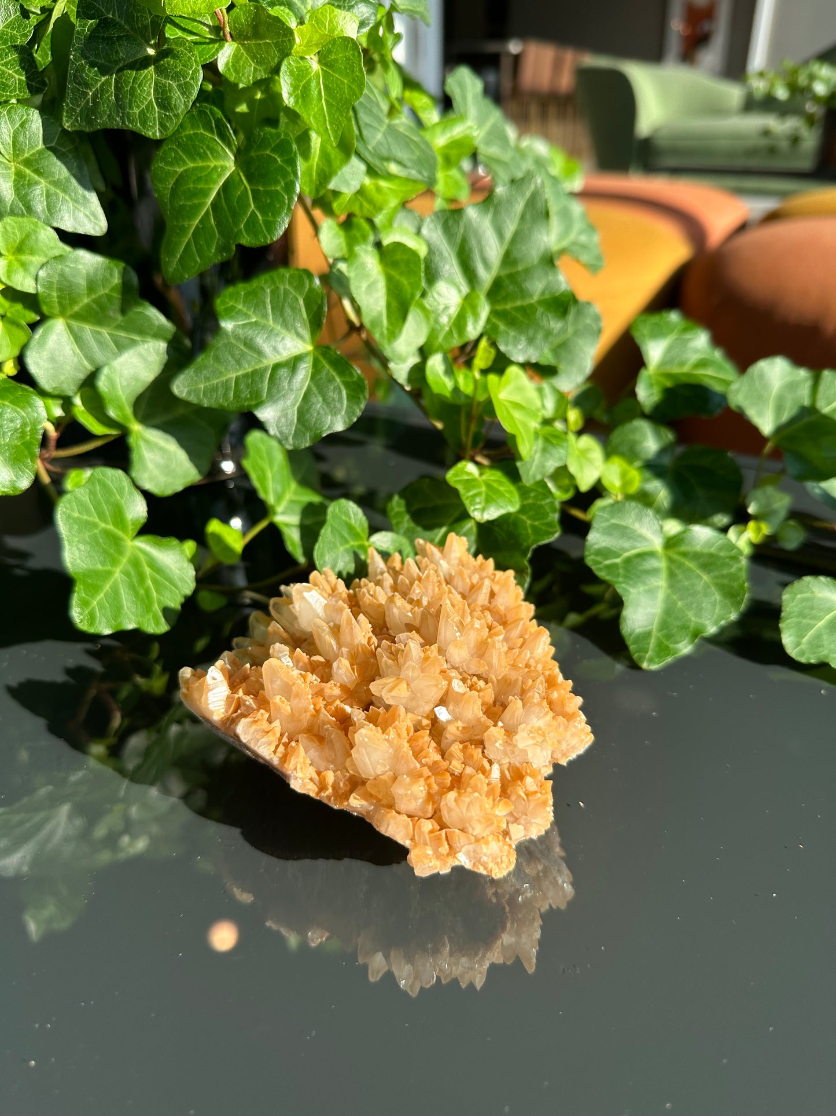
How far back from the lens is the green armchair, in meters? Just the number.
3.90
